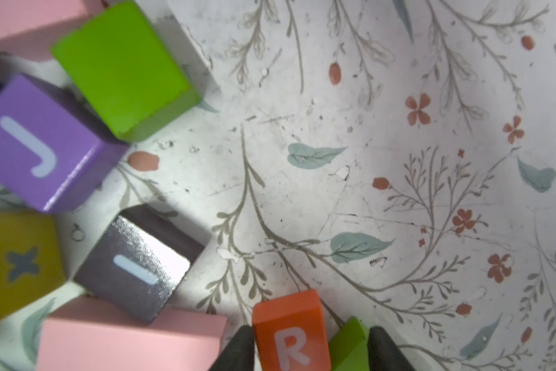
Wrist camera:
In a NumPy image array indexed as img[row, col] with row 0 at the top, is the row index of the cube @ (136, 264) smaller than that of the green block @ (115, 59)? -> no
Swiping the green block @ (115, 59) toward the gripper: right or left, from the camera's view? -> right
